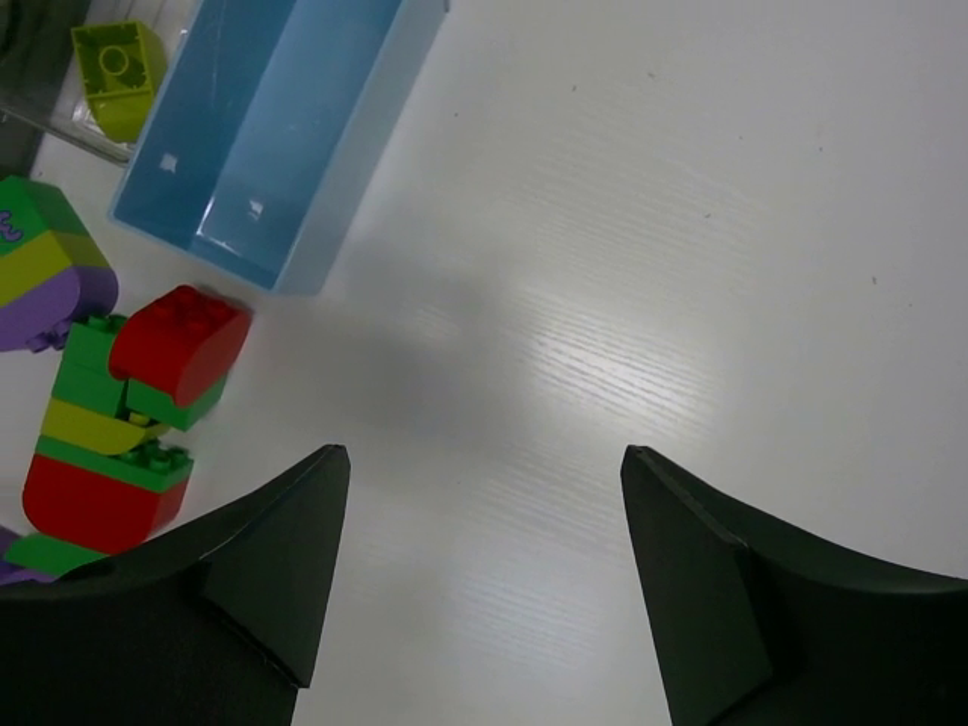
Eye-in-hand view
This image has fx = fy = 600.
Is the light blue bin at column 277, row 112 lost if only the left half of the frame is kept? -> no
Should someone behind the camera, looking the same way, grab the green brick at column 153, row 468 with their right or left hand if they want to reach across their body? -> right
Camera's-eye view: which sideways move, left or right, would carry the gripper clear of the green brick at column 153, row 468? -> right
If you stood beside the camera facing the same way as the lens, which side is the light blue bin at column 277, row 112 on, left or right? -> left
